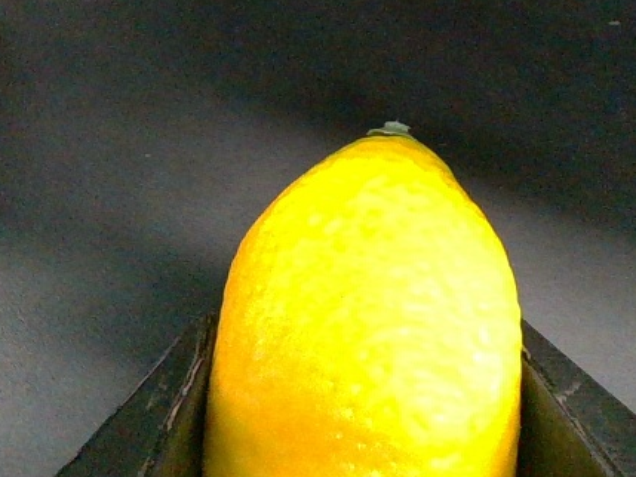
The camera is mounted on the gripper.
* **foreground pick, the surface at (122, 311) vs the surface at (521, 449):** the surface at (521, 449)
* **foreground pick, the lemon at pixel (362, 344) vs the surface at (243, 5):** the lemon at pixel (362, 344)
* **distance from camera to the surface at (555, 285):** 16.2 cm
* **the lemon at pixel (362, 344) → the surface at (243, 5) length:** 12.8 cm
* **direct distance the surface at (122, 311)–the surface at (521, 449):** 10.4 cm
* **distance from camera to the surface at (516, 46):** 17.3 cm
